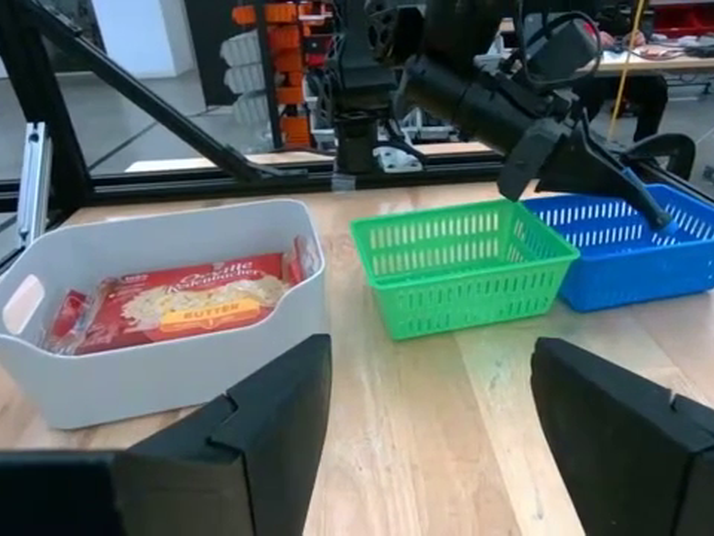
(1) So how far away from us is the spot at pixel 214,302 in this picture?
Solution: 32.6cm
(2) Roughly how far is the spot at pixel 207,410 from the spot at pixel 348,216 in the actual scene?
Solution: 49.1cm
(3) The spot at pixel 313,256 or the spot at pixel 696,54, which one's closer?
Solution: the spot at pixel 313,256
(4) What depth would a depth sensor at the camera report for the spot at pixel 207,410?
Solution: 7.0cm
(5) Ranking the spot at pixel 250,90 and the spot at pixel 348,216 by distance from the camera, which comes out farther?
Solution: the spot at pixel 250,90
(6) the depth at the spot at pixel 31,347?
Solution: 26.1cm
